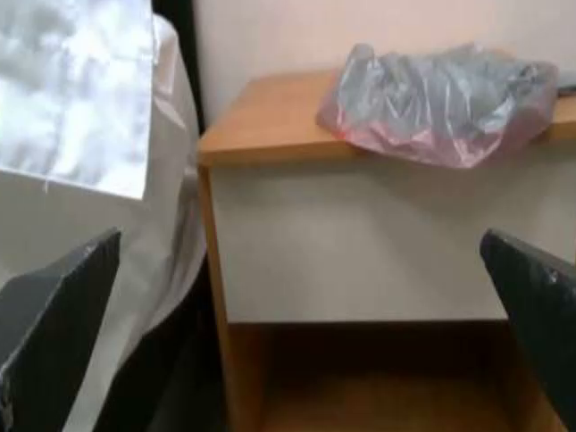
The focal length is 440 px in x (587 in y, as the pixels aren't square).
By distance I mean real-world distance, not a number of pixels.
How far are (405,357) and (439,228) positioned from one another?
35.9 centimetres

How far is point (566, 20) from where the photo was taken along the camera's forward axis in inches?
26.23

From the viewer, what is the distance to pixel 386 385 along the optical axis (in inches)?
27.61

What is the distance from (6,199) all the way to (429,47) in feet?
2.101

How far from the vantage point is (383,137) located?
1.262ft

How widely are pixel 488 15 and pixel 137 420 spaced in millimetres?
646

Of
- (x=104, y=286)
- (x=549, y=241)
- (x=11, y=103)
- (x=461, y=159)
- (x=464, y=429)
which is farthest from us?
(x=464, y=429)

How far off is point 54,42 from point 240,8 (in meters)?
0.568

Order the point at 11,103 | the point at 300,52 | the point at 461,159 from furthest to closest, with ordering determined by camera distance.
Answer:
the point at 300,52 > the point at 461,159 > the point at 11,103

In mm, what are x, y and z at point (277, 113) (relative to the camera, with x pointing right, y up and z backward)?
(-14, 91, -521)

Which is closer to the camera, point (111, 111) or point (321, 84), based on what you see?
point (111, 111)

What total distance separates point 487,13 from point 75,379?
2.374 ft

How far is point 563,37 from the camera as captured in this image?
673mm

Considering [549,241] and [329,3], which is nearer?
[549,241]

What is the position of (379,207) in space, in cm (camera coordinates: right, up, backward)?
(9.0, 0.6, -43.6)

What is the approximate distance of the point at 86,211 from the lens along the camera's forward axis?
0.250 m

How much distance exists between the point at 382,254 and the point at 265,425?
327mm

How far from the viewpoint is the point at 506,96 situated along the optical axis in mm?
359

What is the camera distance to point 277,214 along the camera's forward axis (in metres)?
0.451

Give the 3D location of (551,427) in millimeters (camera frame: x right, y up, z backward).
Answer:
(300, -182, -507)

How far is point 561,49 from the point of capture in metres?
0.678

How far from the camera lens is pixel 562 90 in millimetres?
436

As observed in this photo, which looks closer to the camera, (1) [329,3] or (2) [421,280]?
(2) [421,280]
